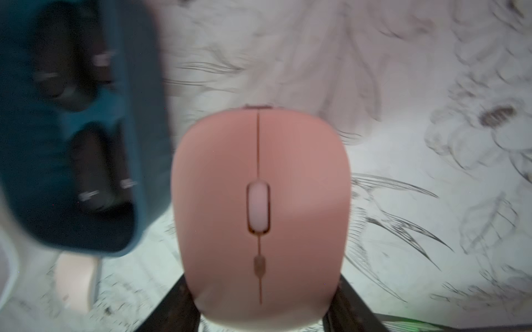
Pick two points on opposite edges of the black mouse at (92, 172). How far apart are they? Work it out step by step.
True size: about 8.9 cm
Edge pixels: (85, 127), (99, 211)
Apparent size = sqrt((99 - 85)^2 + (211 - 127)^2) = 85 px
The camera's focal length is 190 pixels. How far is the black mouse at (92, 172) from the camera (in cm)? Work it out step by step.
Distance = focal length * true size / apparent size = 190 * 8.9 / 85 = 19.9 cm
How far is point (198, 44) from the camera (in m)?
0.18
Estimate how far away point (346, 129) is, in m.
0.17
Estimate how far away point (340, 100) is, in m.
0.17
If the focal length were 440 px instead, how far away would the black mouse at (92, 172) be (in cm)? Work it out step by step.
Distance = focal length * true size / apparent size = 440 * 8.9 / 85 = 46.1 cm
